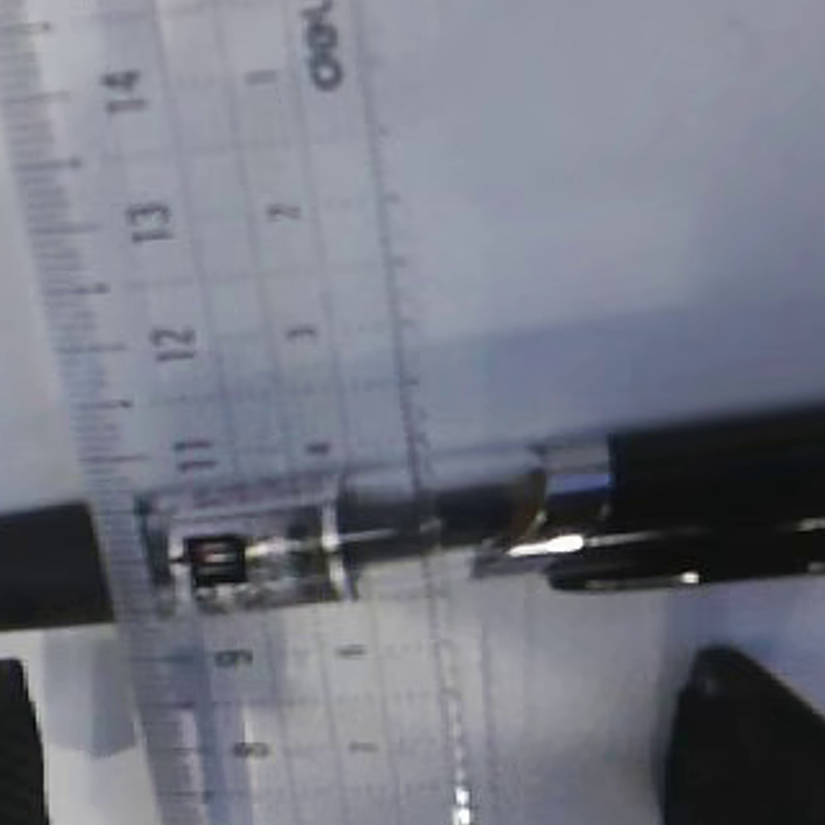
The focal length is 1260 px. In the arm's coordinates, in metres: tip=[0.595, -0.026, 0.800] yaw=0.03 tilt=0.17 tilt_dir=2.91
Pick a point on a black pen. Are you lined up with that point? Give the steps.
Black pen: pixel (617, 504)
Going straight down, the gripper lands at: (351, 690)
Offset right in the picture ≈ 0.023 m
Offset up in the picture ≈ 0.022 m
Picture right, in the arm's axes = (cos(yaw), sin(yaw)) = (cos(0.03), sin(0.03)) = (1.000, 0.030)
Picture up, in the arm's axes = (-sin(yaw), cos(yaw)) = (-0.030, 1.000)
Move = offset right · picture right + offset up · picture up = 0.023 · (1.000, 0.030) + 0.022 · (-0.030, 1.000) = (0.022, 0.023) m
Goal = tip + move = (0.595, -0.026) + (0.022, 0.023) = (0.617, -0.003) m
Length of the move = √(0.022² + 0.023²) = 0.032 m
Lined up (within 0.02 m)? 0.032 ≥ 0.02, so no
